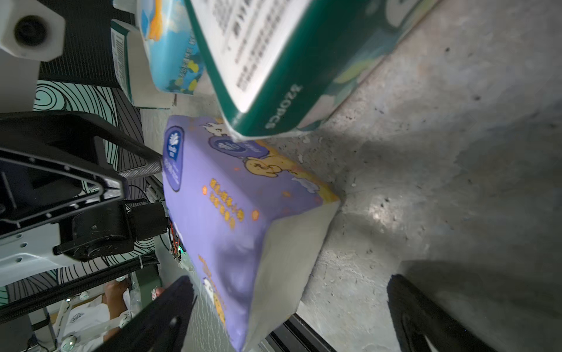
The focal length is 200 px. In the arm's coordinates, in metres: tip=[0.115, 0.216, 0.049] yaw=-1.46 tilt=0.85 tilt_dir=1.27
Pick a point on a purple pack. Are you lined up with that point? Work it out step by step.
Purple pack: at (252, 209)
Spot straight below the gripper: (336, 252)
Gap right in the image ≈ -0.010 m
Gap up in the image ≈ 0.036 m
Image right, in the arm's axes = (cos(yaw), sin(yaw)) = (cos(-1.46), sin(-1.46)) = (0.111, -0.994)
Image up, in the arm's axes = (-sin(yaw), cos(yaw)) = (0.994, 0.111)
Move = gap right × image right + gap up × image up = -0.010 × (0.111, -0.994) + 0.036 × (0.994, 0.111) = (0.035, 0.014) m
New position = tip + move = (0.115, 0.216) + (0.035, 0.014) = (0.150, 0.230) m
Length of the move = √(0.035² + 0.014²) = 0.038 m
Lined up (within 0.02 m)? 0.038 ≥ 0.02, so no
